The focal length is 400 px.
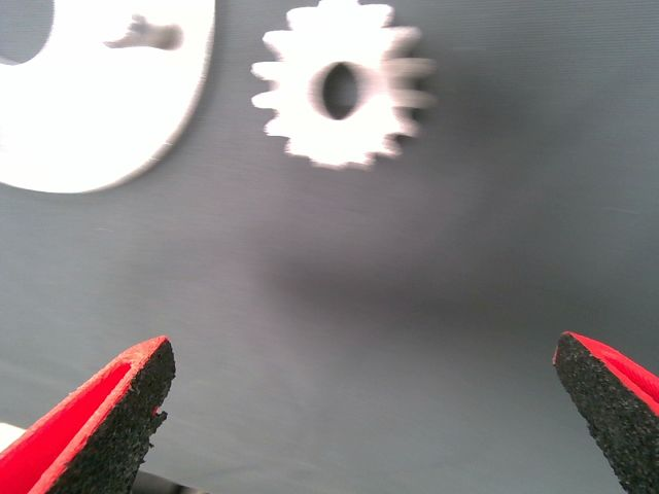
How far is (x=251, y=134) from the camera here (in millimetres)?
133

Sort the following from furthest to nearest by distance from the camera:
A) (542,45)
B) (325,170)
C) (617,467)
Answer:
1. (325,170)
2. (542,45)
3. (617,467)

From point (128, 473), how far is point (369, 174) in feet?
0.344

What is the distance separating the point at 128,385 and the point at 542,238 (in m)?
0.132

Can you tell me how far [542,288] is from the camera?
146 mm

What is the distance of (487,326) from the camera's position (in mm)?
158

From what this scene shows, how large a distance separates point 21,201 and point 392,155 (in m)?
0.148

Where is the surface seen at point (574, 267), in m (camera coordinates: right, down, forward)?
(0.087, 0.005, 0.141)

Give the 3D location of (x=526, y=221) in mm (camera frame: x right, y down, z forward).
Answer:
(67, -11, 135)

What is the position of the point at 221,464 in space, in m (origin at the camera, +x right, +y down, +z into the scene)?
(-0.064, 0.122, 0.228)

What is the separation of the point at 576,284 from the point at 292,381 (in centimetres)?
12.6

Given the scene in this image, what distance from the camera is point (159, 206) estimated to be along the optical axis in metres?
0.151

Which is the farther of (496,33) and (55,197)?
(55,197)

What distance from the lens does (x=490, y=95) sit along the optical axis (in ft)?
0.387

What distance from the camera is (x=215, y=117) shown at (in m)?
0.132

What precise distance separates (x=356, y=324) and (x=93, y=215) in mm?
115

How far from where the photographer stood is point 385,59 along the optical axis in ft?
0.336

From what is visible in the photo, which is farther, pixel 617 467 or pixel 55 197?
pixel 55 197

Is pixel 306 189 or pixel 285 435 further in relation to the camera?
pixel 285 435

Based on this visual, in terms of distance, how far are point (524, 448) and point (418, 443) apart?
0.050 metres

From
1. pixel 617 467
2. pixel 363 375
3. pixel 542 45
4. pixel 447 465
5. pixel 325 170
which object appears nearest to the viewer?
pixel 617 467

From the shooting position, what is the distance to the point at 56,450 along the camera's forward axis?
64mm

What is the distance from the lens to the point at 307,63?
105mm
